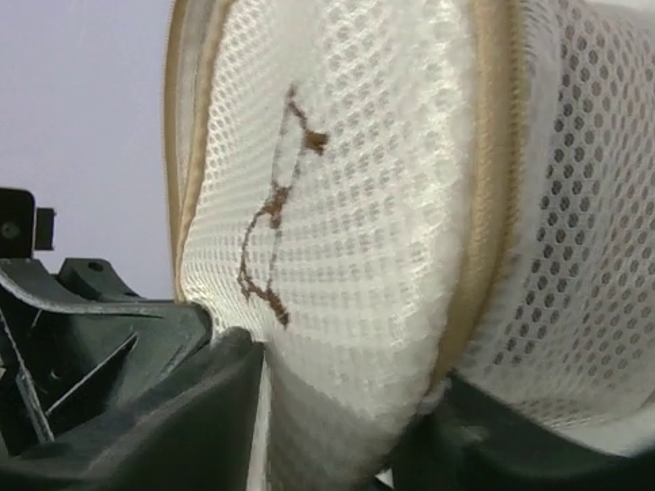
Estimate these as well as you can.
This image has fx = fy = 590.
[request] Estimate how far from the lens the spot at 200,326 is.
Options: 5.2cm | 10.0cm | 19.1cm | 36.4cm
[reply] 19.1cm
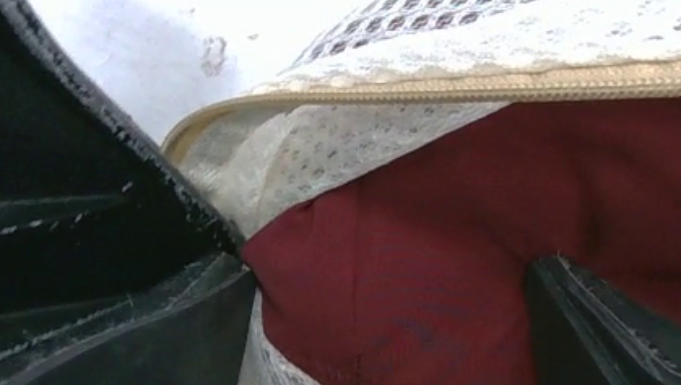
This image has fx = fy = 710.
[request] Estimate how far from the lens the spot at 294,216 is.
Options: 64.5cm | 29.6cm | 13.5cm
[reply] 13.5cm
